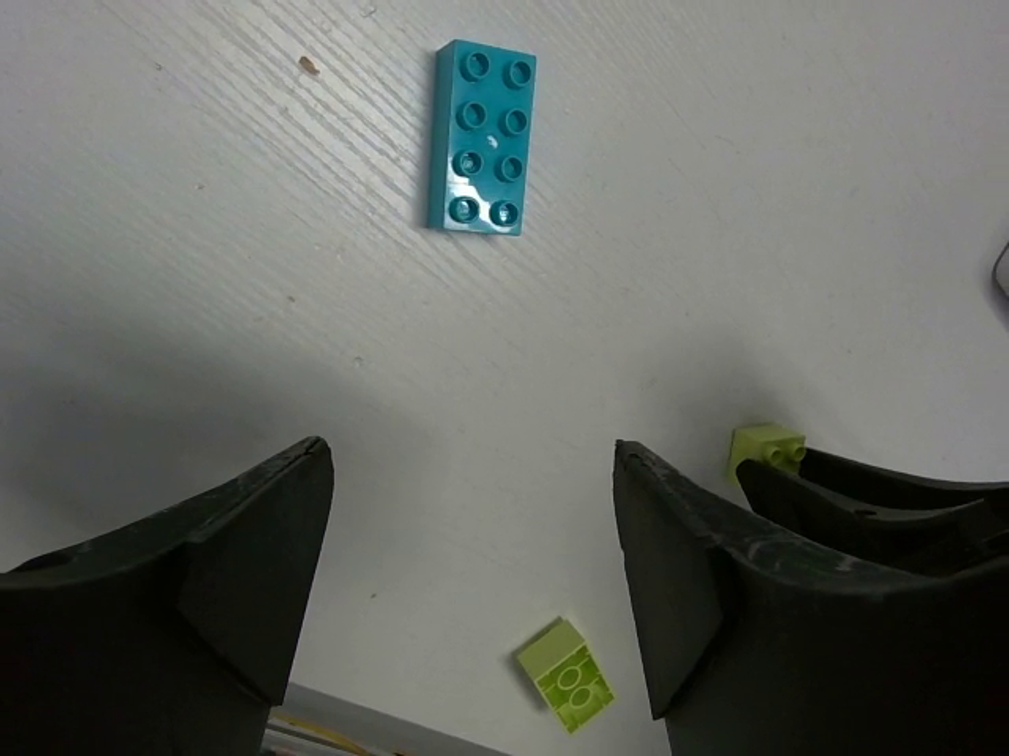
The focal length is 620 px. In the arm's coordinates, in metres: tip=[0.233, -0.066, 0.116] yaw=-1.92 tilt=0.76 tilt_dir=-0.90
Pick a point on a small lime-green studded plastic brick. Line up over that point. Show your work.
Small lime-green studded plastic brick: pixel (558, 662)
Where the gripper would land: (360, 366)
Offset right in the picture ≈ 0.083 m
Offset up in the picture ≈ -0.151 m
Picture right, in the arm's axes = (cos(yaw), sin(yaw)) = (cos(-1.92), sin(-1.92)) = (-0.342, -0.940)
Picture up, in the arm's axes = (-sin(yaw), cos(yaw)) = (0.940, -0.342)
Move = offset right · picture right + offset up · picture up = 0.083 · (-0.342, -0.940) + (-0.151) · (0.940, -0.342) = (-0.170, -0.026) m
Target = tip + move = (0.233, -0.066) + (-0.170, -0.026) = (0.063, -0.092) m
Length of the move = √((-0.170)² + (-0.026)²) = 0.172 m
Lined up before the move (within 0.02 m)? 0.172 ≥ 0.02, so no
